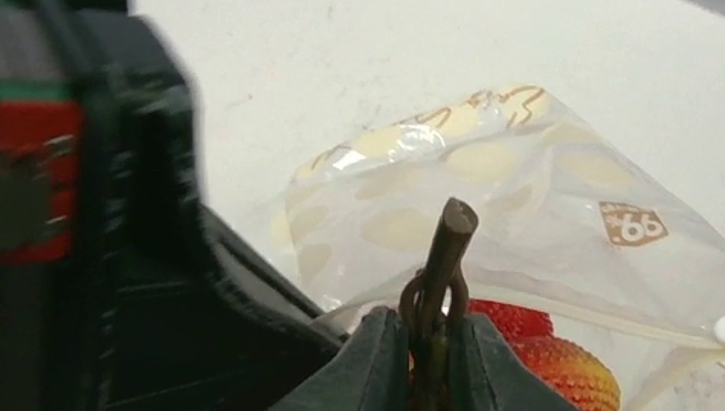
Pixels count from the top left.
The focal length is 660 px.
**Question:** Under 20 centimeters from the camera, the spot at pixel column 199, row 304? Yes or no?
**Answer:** Yes.

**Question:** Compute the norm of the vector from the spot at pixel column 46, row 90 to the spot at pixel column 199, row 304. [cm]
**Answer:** 5.4 centimeters.

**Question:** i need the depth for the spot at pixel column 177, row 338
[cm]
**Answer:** 12.3 centimeters.

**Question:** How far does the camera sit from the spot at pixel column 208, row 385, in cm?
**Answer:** 13.6 centimeters.

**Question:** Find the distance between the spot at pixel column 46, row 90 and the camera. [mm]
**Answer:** 73 millimeters.

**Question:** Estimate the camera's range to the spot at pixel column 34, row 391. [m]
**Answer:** 0.092 meters.

